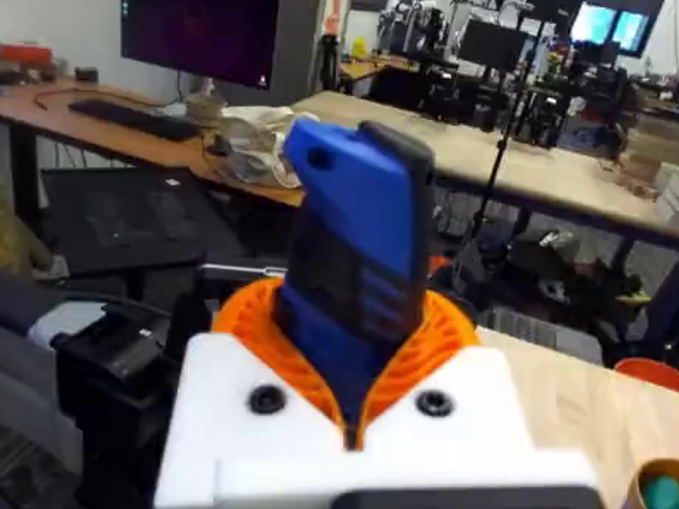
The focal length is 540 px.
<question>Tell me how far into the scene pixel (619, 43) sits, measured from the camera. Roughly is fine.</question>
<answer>494 cm</answer>
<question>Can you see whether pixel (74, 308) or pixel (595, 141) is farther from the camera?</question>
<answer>pixel (595, 141)</answer>
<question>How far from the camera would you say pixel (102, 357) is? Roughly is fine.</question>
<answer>34 cm</answer>
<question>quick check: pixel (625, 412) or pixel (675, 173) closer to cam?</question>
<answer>pixel (625, 412)</answer>
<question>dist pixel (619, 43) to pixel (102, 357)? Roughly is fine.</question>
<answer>570 cm</answer>
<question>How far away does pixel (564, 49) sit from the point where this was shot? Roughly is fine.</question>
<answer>455 cm</answer>
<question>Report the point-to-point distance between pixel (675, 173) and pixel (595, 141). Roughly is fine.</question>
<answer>267 cm</answer>
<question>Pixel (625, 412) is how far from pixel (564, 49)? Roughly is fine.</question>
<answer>454 cm</answer>
